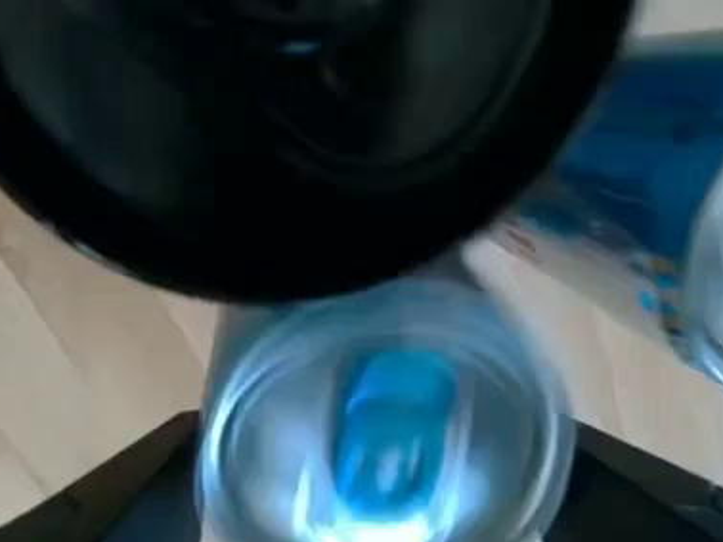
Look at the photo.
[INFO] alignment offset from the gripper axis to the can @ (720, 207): 4.0cm to the right, then 4.5cm up.
